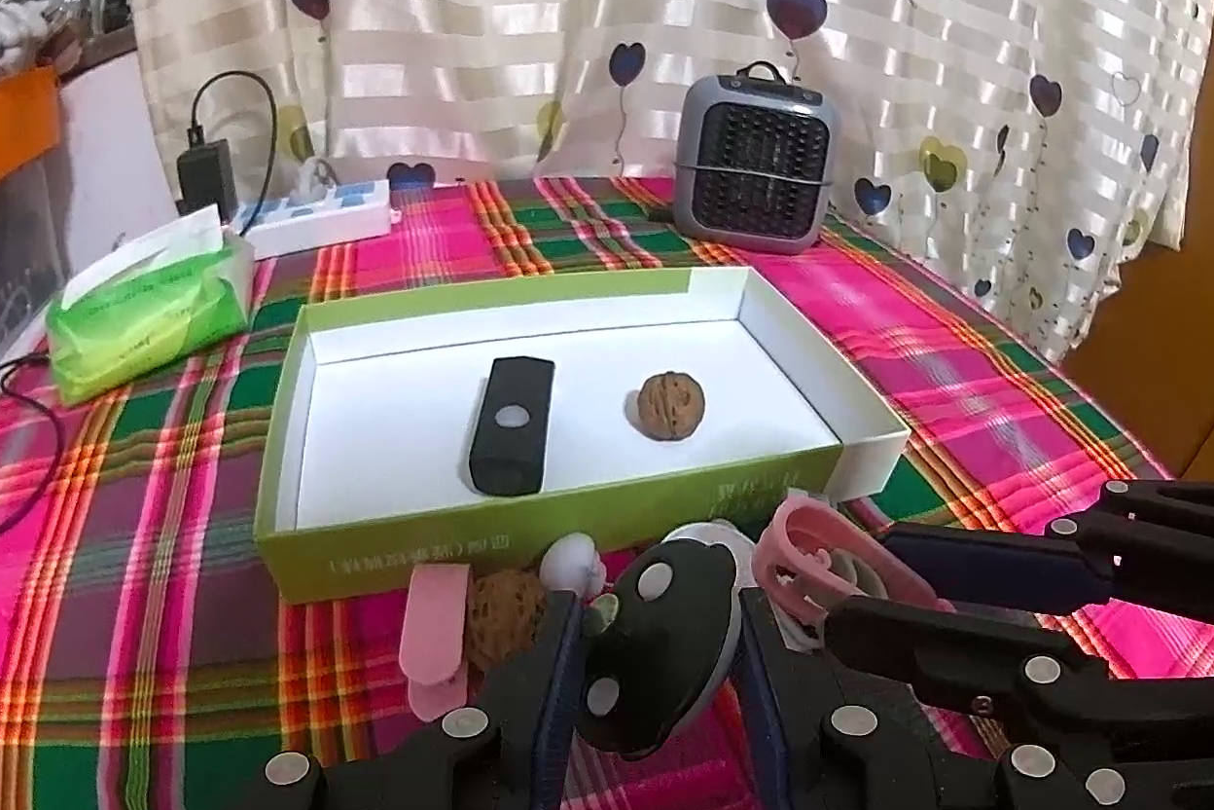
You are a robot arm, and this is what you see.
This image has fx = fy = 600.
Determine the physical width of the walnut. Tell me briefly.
0.030 m or so.
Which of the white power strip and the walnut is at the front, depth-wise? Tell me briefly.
The walnut sits closer.
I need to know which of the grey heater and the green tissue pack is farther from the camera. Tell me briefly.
The grey heater sits farther back.
